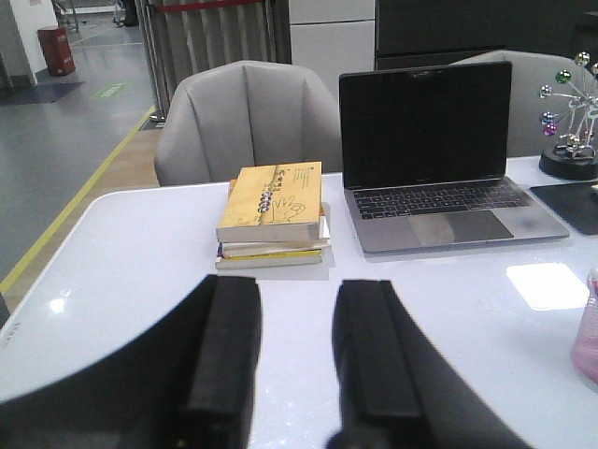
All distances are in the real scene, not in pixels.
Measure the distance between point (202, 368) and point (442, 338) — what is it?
1.595ft

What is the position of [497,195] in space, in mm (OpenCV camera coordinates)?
(336, -13, 783)

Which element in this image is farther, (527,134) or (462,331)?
(527,134)

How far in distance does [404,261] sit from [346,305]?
1.862 feet

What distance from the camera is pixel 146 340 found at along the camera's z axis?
0.087 m

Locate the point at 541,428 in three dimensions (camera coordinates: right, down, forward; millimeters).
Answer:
(218, 203, 416)

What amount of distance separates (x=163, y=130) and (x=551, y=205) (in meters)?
0.813

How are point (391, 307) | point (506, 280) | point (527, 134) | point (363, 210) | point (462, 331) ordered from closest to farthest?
1. point (391, 307)
2. point (462, 331)
3. point (506, 280)
4. point (363, 210)
5. point (527, 134)

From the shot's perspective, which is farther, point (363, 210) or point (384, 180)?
point (384, 180)

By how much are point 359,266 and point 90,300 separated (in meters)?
0.367

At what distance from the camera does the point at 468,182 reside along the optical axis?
830mm

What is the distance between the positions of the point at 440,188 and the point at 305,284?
0.344m

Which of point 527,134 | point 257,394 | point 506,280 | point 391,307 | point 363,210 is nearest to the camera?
point 391,307

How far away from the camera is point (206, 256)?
68.8cm

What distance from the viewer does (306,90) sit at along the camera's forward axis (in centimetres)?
113.9

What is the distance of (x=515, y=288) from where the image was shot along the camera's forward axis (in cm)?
58.5

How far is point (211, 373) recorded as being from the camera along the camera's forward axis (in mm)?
81

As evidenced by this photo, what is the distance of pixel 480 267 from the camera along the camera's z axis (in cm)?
62.8

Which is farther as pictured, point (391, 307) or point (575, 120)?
point (575, 120)

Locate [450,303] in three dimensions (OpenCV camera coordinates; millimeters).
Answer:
(186, 123, 568)

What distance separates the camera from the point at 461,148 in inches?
32.60

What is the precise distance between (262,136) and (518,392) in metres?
0.865

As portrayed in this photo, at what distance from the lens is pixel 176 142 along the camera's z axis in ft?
3.476
